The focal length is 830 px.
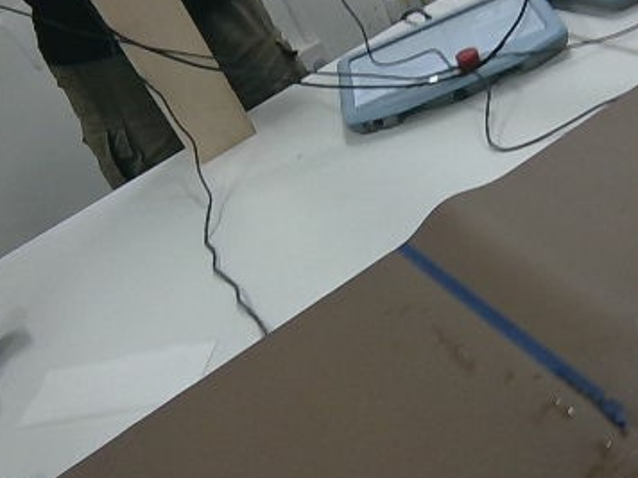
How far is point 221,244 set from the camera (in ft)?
2.875

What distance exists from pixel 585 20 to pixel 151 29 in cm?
47.4

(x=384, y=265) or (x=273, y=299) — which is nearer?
(x=384, y=265)

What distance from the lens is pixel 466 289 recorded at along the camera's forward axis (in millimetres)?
502

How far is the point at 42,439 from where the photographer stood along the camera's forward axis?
2.483ft

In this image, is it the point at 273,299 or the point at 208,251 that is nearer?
the point at 273,299

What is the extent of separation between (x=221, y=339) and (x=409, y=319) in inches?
9.33

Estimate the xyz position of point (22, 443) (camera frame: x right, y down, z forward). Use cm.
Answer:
(-25.9, 17.9, 77.0)

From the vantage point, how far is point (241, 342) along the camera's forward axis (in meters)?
0.679

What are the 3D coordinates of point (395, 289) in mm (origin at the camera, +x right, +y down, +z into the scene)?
(49, 32, 534)

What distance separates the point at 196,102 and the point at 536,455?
25.37 inches

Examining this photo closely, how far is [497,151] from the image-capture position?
0.772 metres

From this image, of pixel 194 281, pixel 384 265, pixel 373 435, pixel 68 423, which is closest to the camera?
pixel 373 435

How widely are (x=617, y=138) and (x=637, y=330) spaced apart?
13.5 centimetres

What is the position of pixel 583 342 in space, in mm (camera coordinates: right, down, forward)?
(142, 56, 438)

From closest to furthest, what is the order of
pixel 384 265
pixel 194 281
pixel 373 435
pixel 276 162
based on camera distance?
pixel 373 435, pixel 384 265, pixel 194 281, pixel 276 162

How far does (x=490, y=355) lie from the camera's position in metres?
0.468

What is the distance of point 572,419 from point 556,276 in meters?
0.087

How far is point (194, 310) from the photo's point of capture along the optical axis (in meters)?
0.784

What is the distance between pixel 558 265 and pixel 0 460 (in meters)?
0.542

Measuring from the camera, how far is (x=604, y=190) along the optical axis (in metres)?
0.482

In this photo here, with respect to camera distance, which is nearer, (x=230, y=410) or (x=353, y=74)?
(x=230, y=410)

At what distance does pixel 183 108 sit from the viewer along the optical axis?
37.53 inches
